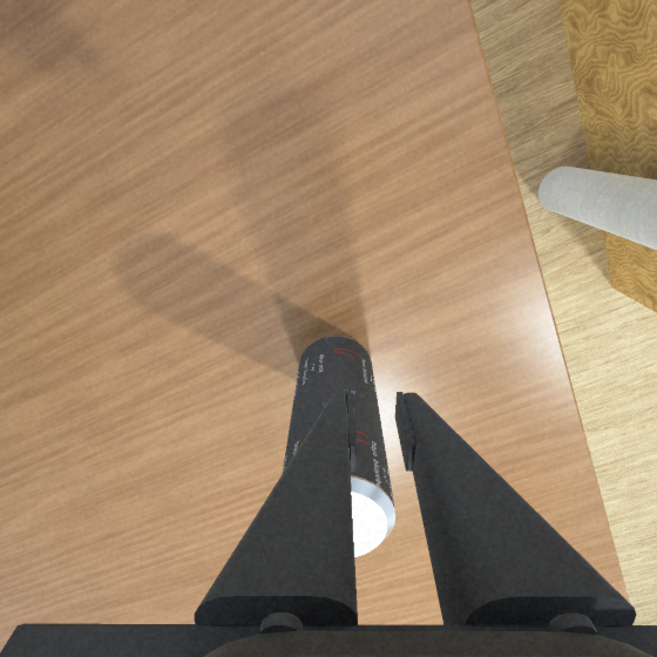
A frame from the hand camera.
In this picture, how far from the camera is the point at x=542, y=143?
A: 21.7cm B: 52.0cm C: 33.6cm D: 80.4cm
-> D: 80.4cm
What is the depth separation between the point at x=195, y=167 and the point at x=43, y=407, the farther of the two?
A: 5.3cm B: 8.1cm C: 12.3cm
-> B: 8.1cm
Determine the distance from the point at x=542, y=143 to the can at x=313, y=390.
A: 25.4cm B: 83.4cm C: 46.0cm
-> B: 83.4cm
Say how far the point at x=454, y=31 is from the point at x=43, y=407.
A: 118.4cm B: 37.8cm C: 66.9cm
-> B: 37.8cm
What's the camera depth reading for the can at x=313, y=390?
A: 5.8cm B: 22.5cm C: 11.4cm D: 44.6cm
-> B: 22.5cm
